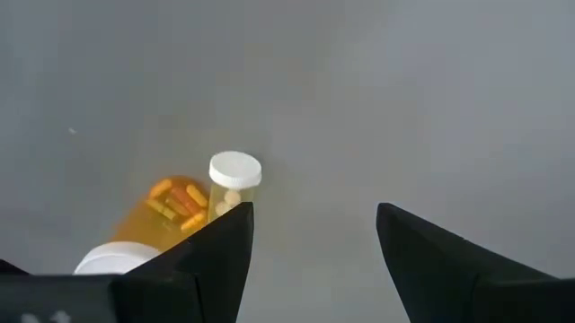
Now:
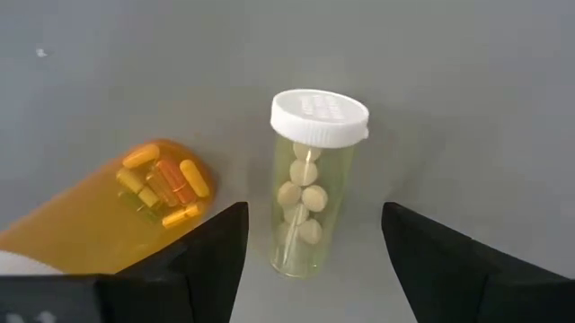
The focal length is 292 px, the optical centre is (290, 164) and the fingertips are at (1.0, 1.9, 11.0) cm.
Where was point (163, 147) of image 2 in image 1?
[173, 180]
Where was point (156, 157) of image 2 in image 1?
[170, 187]
